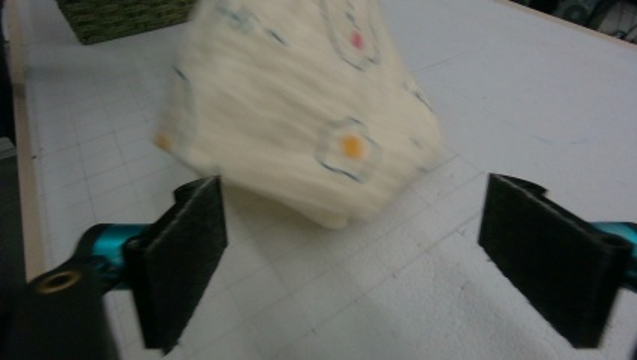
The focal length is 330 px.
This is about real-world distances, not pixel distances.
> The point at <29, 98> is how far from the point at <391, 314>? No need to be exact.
~32 cm
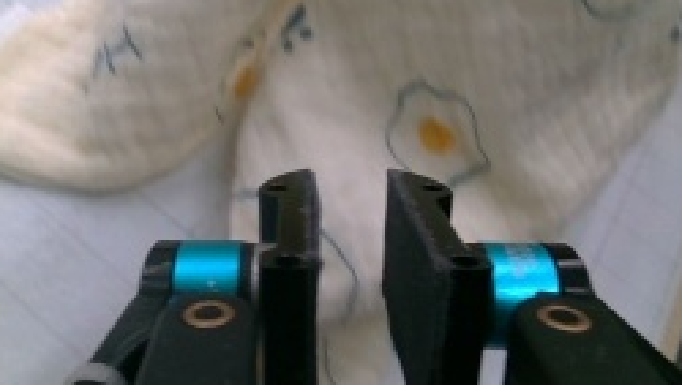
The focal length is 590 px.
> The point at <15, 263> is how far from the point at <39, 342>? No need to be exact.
~2 cm
